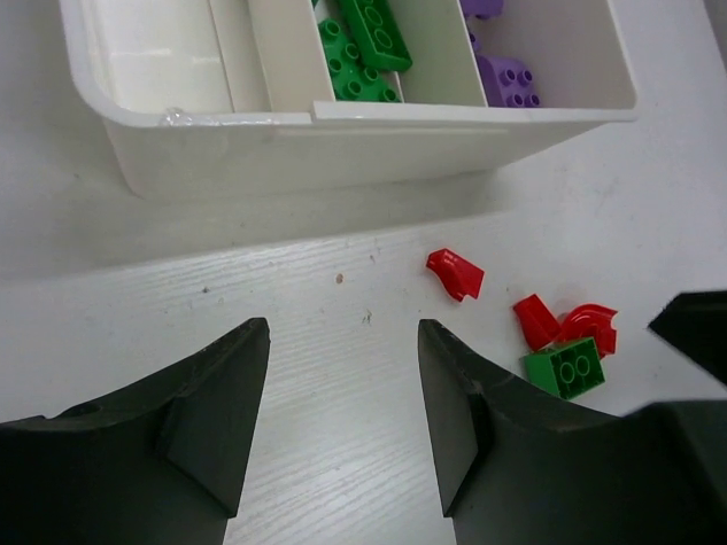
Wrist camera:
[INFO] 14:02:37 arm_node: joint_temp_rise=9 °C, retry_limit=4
(1) How far is the spot at column 411, row 113 to the tray wall at pixel column 284, row 141? I need it in mm. A rough figure will do. Tell me briefly.
Solution: My estimate is 48 millimetres.
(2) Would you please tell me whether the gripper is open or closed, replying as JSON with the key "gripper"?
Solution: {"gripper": "open"}
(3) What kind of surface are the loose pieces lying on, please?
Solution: A white, slightly marked flat surface
(4) From where the camera sits, does the spot at column 411, row 113 lie nearer than the spot at column 575, row 126?
Solution: Yes.
(5) At what distance from the camera does the spot at column 341, row 518 appear? I need it in mm. A rough figure will do. Tell me briefly.
Solution: Close to 221 millimetres.
(6) depth from camera for the tray wall at pixel column 284, row 141
I need it in mm. A rough figure will do. Use a full sentence.
Solution: The camera is 162 millimetres from the tray wall at pixel column 284, row 141.
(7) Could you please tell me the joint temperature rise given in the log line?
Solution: 9 °C
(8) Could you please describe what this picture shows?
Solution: A robot gripper's dark fingers are over a white surface with a few red pieces and a green studded brick on it, near a white divided bin holding green and purple bricks.
